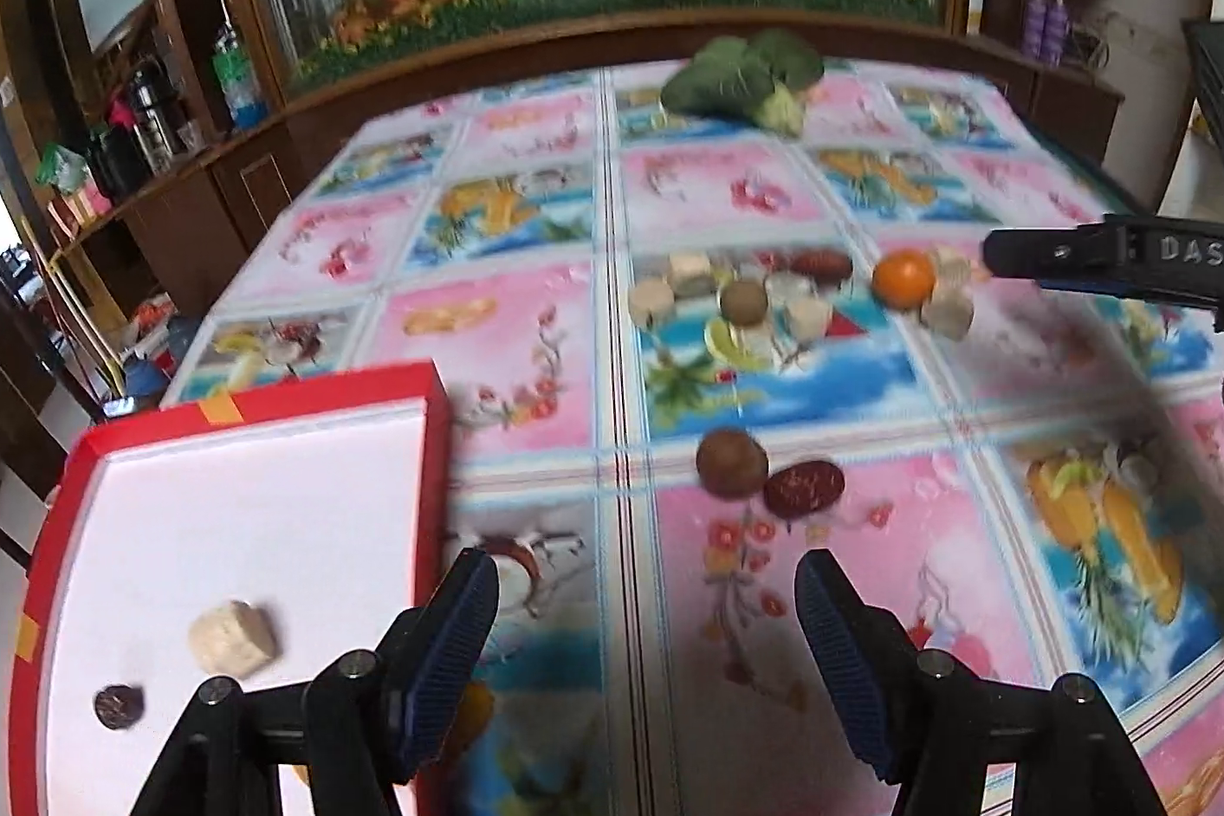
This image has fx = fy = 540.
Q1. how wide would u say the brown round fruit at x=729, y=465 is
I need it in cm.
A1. 2.5

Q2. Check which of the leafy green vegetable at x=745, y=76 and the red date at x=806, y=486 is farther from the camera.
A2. leafy green vegetable

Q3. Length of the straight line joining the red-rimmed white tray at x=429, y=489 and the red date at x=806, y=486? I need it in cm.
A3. 13.4

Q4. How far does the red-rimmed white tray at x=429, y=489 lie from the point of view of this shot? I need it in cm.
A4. 17.6

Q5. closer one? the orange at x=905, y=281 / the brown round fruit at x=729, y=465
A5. brown round fruit

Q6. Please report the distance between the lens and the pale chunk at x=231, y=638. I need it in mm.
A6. 129

